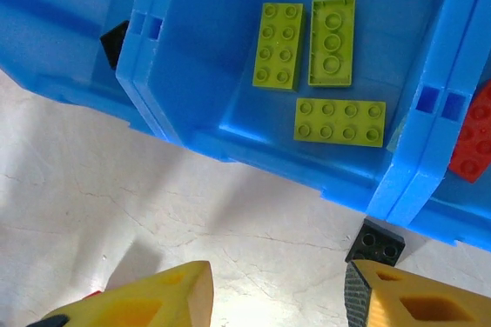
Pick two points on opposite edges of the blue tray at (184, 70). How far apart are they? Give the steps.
True size: about 17.4 cm
Edge pixels: (134, 2), (473, 89)
Size in the image = sqrt((473 - 134)^2 + (89 - 2)^2) = 350 px
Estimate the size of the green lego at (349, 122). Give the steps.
True size: about 6.3 cm
Edge pixels: (295, 119), (384, 124)
Size in the image = sqrt((384 - 295)^2 + (124 - 119)^2) = 89 px
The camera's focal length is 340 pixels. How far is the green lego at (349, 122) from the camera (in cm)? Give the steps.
Distance = focal length * true size / size in the image = 340 * 6.3 / 89 = 24.1 cm
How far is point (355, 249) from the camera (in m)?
0.246
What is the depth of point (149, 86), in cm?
18.6
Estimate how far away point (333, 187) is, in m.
0.213
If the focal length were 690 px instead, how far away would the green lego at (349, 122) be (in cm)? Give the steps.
Distance = focal length * true size / size in the image = 690 * 6.3 / 89 = 48.8 cm
